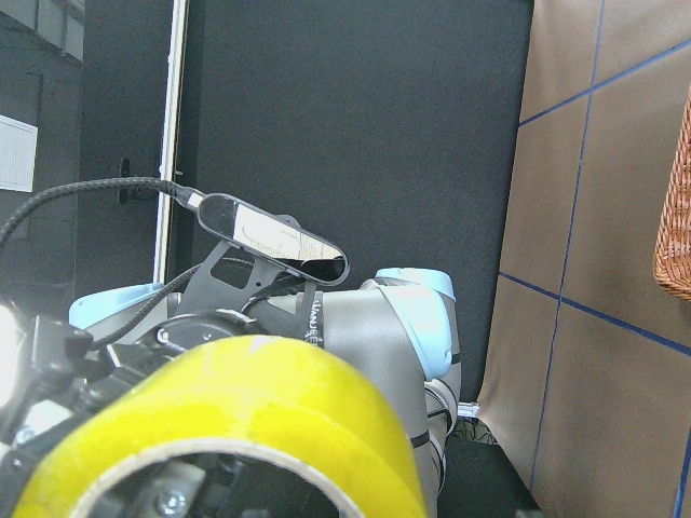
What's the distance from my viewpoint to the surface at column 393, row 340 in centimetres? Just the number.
37

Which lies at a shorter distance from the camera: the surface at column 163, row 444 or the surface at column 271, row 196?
surface at column 163, row 444

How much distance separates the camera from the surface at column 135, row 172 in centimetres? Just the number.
133

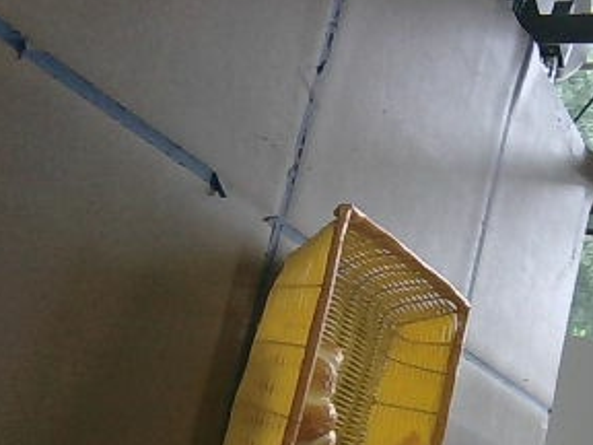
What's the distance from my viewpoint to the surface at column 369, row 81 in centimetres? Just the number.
73

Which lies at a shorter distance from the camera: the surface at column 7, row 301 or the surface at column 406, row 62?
surface at column 7, row 301

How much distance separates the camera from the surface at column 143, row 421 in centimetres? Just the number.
57

